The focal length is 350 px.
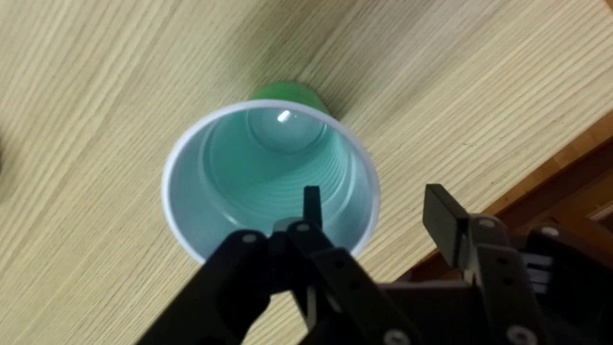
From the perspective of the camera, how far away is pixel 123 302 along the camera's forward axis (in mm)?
338

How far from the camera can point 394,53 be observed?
0.233 meters

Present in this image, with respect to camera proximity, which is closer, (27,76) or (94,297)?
(27,76)

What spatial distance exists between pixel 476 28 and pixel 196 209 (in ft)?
0.669

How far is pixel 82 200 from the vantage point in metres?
0.286

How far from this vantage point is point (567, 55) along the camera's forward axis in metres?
0.232

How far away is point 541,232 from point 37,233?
362 mm

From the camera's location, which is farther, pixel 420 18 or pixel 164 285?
pixel 164 285

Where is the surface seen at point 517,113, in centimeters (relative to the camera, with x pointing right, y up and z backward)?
(14.9, 4.2, -25.0)

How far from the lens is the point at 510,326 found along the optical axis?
0.240ft

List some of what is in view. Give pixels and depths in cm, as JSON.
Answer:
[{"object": "cup", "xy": [273, 153], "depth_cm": 25.9}]

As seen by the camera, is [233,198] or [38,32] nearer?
[233,198]

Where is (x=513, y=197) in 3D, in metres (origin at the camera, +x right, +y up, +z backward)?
(0.649, -0.077, -1.116)

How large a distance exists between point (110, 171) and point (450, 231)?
25.1 cm

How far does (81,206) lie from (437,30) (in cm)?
30.1

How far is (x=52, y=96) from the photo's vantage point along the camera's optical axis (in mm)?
248

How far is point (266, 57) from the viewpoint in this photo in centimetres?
23.5

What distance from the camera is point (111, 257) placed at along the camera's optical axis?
313 millimetres
